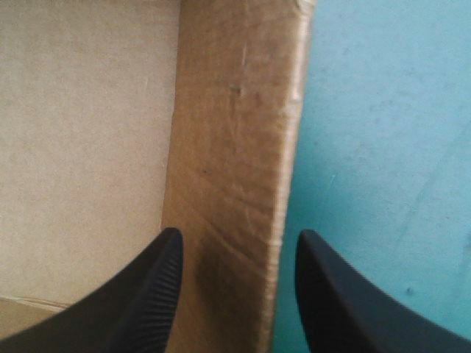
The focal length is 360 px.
left or right of the jaws: the box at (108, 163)
(A) right (B) left
(B)
Forward gap along the gripper's axis between gripper tips and the box?
(A) 0.079 metres (B) 0.165 metres (C) 0.722 metres (D) 0.345 metres
(A)
What vertical jog, in the gripper's own frame, puts the fingertips in line with the box in m?
0.002 metres up.
